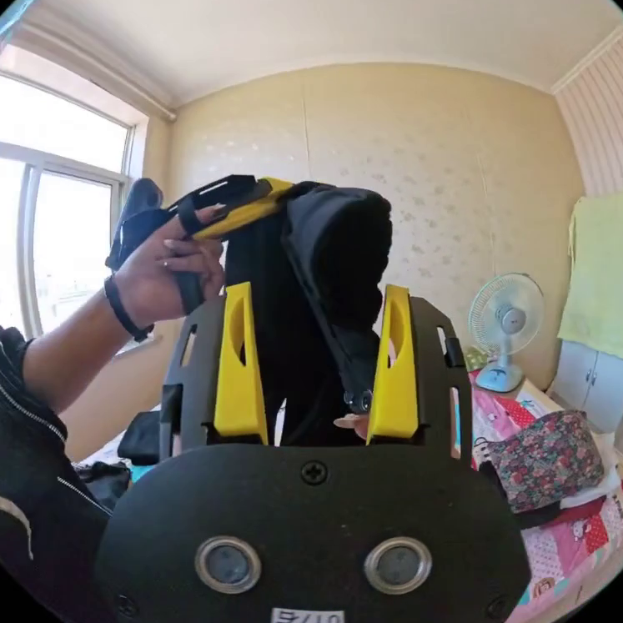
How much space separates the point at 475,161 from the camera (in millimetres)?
1090

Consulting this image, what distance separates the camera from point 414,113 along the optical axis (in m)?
1.132

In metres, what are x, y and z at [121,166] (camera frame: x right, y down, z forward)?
(-1.794, -1.302, 1.468)

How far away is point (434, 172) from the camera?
1189 mm

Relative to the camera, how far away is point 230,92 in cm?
145.1

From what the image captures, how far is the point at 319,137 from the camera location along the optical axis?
4.435 ft

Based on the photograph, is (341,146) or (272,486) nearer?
(272,486)

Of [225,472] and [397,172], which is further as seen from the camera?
[397,172]

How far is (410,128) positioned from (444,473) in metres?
1.789

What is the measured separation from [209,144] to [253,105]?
51.1cm

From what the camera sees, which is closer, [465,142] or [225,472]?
[225,472]

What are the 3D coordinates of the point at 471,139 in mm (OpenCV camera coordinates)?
(1079, -1121, 1063)

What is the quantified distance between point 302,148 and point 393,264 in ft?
3.400

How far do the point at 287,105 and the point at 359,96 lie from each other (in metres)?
0.560

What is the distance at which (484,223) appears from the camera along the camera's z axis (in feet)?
3.808

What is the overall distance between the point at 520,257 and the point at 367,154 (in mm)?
1224

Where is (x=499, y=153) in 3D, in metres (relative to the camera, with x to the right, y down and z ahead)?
(1.279, -1.039, 1.027)

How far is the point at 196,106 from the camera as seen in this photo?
156.6cm

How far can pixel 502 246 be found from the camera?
3.775 feet

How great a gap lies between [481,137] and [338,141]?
3.351ft

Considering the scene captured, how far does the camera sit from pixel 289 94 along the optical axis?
52.50 inches
